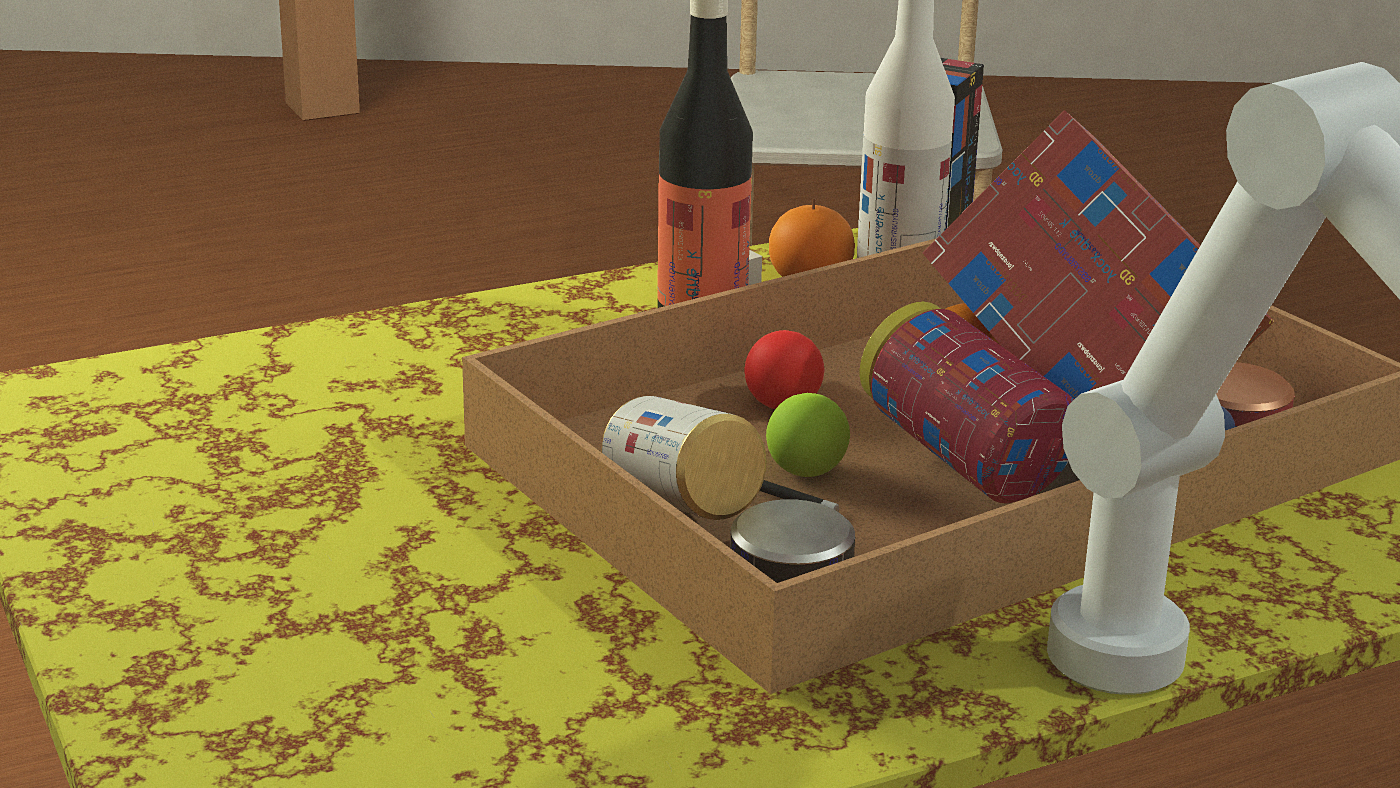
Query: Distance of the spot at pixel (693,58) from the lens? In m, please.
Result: 1.69 metres
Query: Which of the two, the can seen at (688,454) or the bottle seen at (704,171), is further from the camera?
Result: the bottle
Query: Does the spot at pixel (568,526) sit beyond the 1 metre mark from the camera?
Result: yes
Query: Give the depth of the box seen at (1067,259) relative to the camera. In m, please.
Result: 1.53 metres
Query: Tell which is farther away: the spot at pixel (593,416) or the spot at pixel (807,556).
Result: the spot at pixel (593,416)
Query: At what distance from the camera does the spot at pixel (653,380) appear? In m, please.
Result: 1.71 metres
